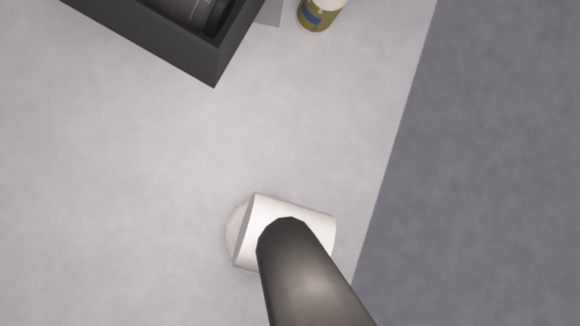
Please tell me the depth of point (237,32) as seen from the camera.
About 68cm
Range to point (312,253)?
About 45cm
closer one? point (377,281) / point (142,47)
Point (142,47)
Compute the depth of point (421,74) in camera coordinates.
About 182cm
Less than 100cm from the camera: is that where point (520,317) is?
No
Work out how far point (481,112) is from the camera's viewpoint.
About 185cm
